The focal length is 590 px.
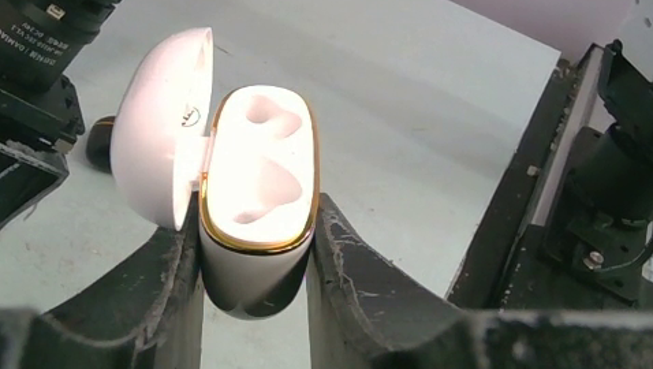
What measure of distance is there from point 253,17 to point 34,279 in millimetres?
357

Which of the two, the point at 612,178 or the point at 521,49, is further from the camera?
the point at 521,49

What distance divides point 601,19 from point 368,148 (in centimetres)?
41.3

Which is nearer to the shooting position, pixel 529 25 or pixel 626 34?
pixel 626 34

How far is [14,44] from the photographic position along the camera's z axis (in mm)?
243

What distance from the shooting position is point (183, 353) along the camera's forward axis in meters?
0.09

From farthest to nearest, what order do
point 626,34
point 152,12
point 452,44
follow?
point 452,44
point 152,12
point 626,34

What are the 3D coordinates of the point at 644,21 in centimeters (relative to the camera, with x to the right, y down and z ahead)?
(20.1, -10.5, 38.4)

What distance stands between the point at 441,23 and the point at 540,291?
1.209 feet

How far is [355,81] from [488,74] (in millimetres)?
163

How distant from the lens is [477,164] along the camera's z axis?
0.51 meters

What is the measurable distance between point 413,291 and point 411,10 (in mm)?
650

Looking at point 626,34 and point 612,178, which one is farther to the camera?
point 612,178

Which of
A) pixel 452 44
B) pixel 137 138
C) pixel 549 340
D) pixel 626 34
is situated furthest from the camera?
pixel 452 44

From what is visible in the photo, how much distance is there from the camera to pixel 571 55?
2.489ft

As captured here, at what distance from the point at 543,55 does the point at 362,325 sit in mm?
692

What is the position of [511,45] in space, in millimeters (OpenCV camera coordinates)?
(214, -162, 693)

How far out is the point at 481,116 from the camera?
22.35 inches

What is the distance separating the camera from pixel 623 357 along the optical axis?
36mm

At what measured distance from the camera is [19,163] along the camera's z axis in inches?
10.86

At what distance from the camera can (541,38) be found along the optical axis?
2.497 feet

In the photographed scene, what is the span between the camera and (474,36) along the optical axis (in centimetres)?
68.3

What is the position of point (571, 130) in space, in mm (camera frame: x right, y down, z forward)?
(234, -53, 584)
